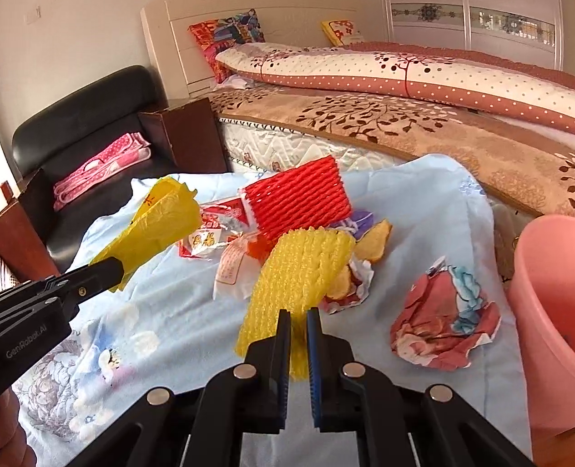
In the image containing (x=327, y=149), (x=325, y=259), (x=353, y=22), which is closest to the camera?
(x=325, y=259)

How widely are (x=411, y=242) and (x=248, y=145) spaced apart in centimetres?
74.3

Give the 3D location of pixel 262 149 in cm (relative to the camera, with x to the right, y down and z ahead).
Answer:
(-7.7, -25.9, 83.5)

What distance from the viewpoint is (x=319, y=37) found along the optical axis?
162.8cm

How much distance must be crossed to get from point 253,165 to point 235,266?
2.513 feet

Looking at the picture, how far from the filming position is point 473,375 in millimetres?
139

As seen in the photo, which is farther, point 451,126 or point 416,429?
point 451,126

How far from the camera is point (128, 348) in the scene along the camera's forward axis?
0.210 metres

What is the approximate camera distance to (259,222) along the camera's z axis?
10.26 inches

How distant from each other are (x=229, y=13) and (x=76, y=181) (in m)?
1.170

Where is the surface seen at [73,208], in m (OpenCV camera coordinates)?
(-0.757, -0.100, 0.774)

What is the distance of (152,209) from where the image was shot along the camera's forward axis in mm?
179

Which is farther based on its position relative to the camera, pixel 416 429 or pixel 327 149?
pixel 327 149

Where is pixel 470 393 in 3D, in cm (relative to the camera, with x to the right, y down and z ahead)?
(11.8, 10.3, 13.1)

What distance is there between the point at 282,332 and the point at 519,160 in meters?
0.495

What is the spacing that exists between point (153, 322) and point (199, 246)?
0.290ft

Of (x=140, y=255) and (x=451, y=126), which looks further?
(x=451, y=126)

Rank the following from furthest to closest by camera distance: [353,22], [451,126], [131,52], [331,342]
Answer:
[353,22] → [131,52] → [451,126] → [331,342]

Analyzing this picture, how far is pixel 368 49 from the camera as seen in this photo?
51.61 inches

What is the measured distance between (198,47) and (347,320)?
153.1 centimetres

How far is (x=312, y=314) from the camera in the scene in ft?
0.371

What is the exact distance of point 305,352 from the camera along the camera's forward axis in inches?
4.58

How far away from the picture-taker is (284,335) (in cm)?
9.7
